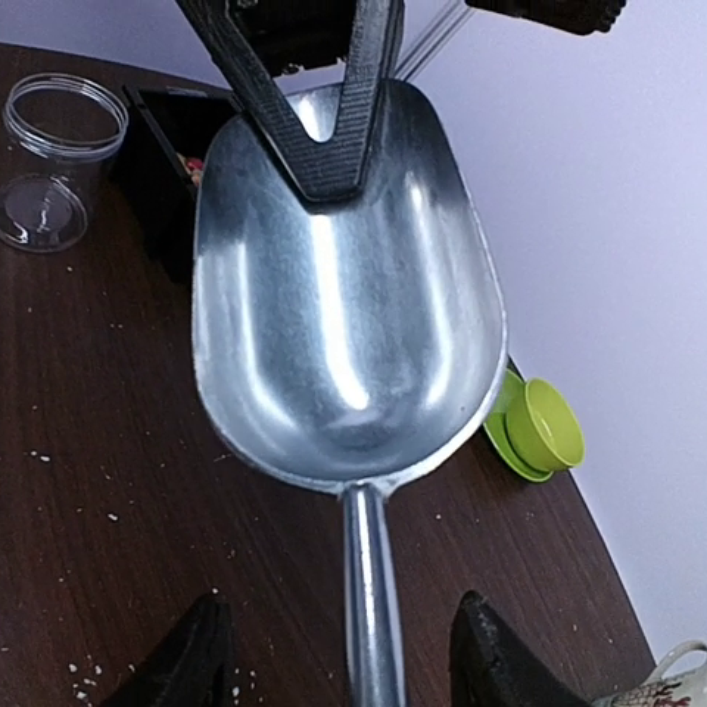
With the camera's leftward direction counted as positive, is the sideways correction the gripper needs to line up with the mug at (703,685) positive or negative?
negative

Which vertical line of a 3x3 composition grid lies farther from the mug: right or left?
left

